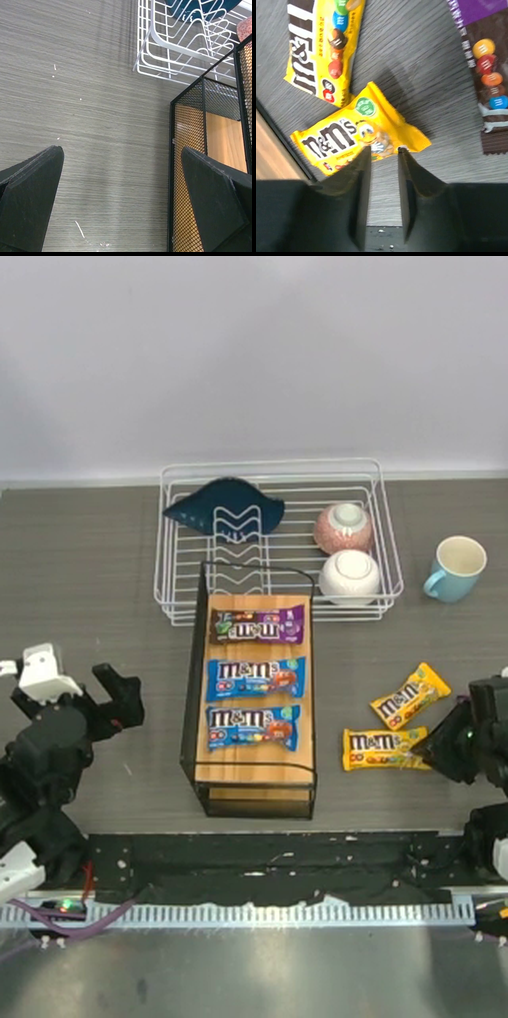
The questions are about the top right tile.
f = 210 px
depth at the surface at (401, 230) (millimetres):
243
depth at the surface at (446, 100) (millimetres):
136
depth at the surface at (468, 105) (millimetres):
131
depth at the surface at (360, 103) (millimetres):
149
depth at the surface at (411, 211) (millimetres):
74
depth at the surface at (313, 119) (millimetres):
218
